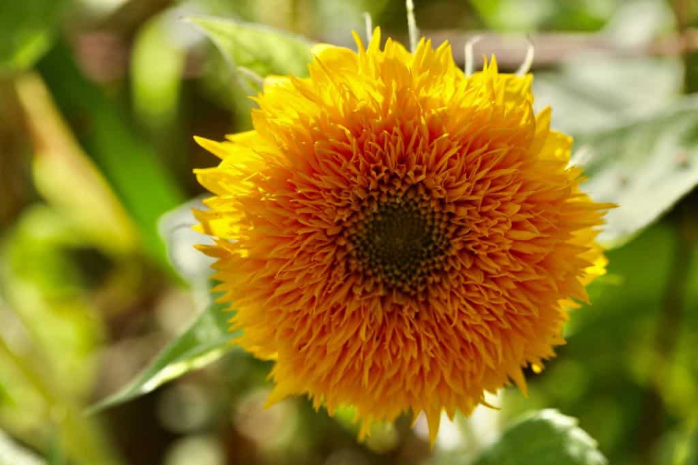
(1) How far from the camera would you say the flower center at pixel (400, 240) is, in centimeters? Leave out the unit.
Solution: 33.0
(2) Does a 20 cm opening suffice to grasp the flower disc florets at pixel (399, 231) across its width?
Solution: yes
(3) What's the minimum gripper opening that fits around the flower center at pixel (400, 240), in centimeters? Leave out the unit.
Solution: 3.1
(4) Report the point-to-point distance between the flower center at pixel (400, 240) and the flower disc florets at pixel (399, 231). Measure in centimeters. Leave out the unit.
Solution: 0.3
